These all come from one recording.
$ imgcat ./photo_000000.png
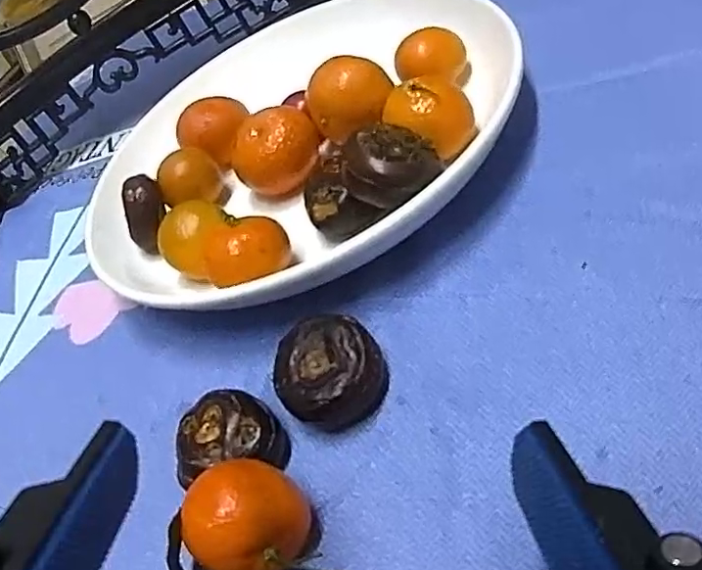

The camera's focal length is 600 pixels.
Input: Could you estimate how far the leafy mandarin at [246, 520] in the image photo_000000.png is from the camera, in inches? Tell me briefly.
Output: Depth: 6.5 in.
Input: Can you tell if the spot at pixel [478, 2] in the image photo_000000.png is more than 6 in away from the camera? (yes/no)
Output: yes
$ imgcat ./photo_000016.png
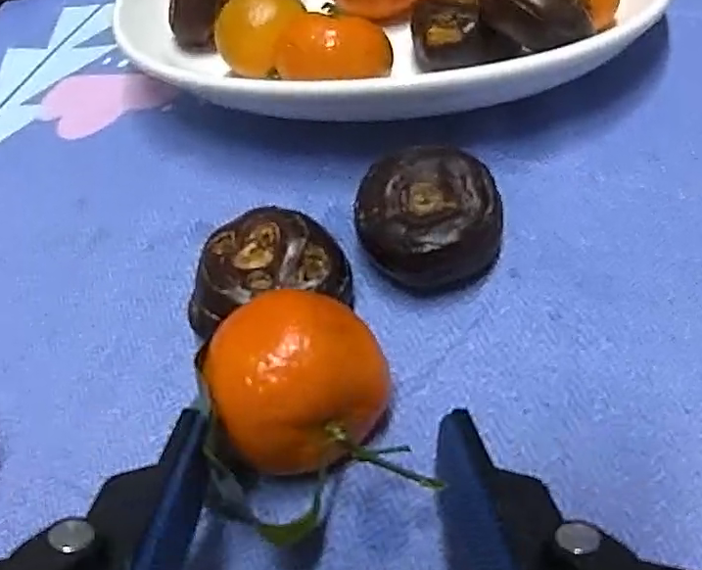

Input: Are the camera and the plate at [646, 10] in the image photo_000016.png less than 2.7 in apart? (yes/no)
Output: no
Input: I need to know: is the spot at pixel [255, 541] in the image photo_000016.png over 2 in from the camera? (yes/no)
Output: yes
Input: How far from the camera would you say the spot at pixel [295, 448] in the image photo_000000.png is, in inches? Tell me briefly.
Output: 8.4 in from the camera.
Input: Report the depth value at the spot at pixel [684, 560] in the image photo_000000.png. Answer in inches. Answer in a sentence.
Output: Its depth is about 2.8 in.
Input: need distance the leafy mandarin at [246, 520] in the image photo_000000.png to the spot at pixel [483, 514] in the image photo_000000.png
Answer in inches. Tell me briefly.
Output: About 2.8 in apart.
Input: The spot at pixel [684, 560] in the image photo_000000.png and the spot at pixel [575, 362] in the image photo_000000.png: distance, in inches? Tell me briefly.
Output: Just about 4.8 in.
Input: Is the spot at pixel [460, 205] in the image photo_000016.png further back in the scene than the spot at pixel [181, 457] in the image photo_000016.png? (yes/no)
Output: yes
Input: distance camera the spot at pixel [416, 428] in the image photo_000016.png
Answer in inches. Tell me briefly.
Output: Looks like 5.5 in.
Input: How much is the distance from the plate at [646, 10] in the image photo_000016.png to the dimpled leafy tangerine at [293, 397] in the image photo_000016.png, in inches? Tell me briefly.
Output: roughly 6.5 in
